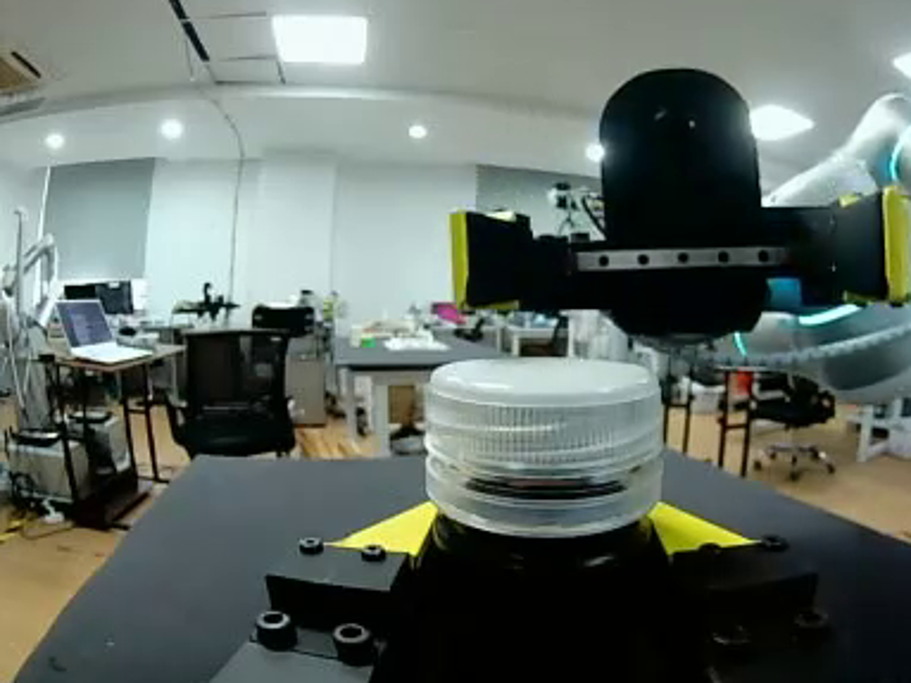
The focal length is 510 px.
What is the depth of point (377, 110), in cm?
348.2
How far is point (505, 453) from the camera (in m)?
0.080
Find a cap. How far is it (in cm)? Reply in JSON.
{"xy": [543, 446], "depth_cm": 7.9}
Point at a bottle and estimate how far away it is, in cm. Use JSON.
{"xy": [538, 672], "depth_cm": 7.2}
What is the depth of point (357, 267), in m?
4.427
